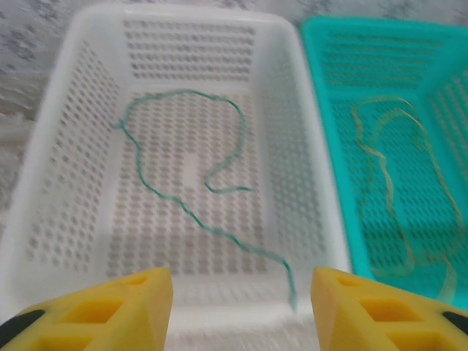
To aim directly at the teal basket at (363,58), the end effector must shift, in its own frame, up.
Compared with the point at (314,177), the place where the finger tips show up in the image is lower.
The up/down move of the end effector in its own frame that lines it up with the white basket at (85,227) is 10.1 cm down.
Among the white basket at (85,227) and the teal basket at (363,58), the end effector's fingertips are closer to the white basket.
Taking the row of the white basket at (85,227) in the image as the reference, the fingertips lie below it.
